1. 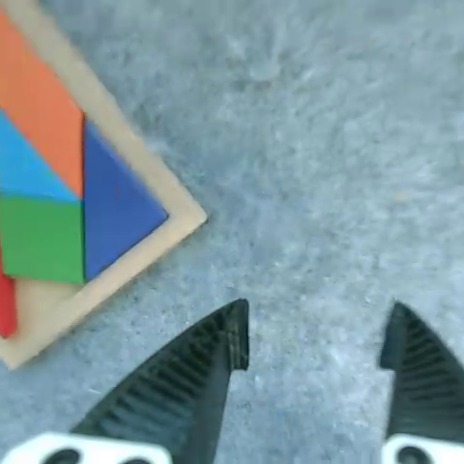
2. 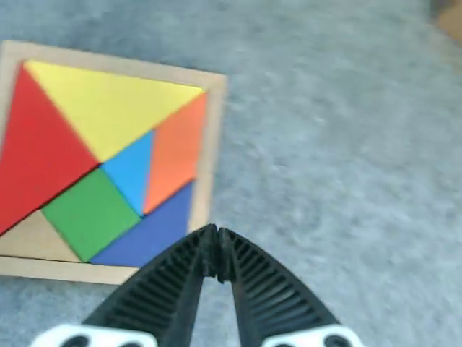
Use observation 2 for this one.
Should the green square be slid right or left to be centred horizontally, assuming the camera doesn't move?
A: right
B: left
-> A: right
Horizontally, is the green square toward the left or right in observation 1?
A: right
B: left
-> B: left
